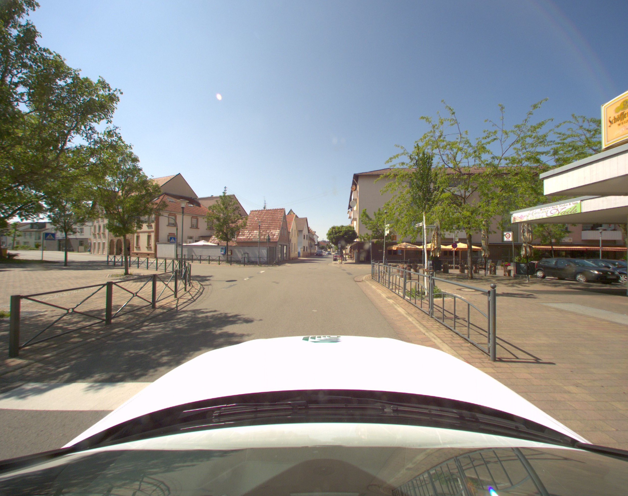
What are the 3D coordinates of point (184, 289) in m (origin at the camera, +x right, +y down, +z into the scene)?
(-5.75, 1.83, 10.13)

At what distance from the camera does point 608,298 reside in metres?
7.02

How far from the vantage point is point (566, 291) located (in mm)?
8221

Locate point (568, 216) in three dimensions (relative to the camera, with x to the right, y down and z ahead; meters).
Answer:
(9.20, -1.08, 8.64)

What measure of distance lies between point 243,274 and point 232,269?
396 cm

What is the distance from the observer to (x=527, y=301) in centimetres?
651

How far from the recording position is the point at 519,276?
1373 cm

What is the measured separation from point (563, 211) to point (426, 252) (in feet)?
15.2

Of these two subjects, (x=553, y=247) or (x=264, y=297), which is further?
(x=553, y=247)

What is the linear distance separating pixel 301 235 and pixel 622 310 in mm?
46615

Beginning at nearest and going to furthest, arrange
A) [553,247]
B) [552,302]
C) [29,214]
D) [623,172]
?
[623,172] < [552,302] < [29,214] < [553,247]

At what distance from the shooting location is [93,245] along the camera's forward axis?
4806 cm

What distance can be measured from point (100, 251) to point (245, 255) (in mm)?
38746

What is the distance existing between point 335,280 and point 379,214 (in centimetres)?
1563

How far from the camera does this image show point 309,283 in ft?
38.4

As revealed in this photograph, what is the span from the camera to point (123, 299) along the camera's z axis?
7894 mm

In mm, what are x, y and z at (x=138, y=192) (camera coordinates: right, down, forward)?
(-12102, -3620, 15835)

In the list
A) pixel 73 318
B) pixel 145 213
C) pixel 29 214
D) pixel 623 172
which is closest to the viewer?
pixel 623 172

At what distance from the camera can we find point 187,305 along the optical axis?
741 centimetres

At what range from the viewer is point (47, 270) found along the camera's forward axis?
16.2 metres

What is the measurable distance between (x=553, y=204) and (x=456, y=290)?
173 inches

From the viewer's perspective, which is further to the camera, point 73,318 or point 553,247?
point 553,247

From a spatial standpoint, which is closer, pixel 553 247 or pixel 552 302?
pixel 552 302
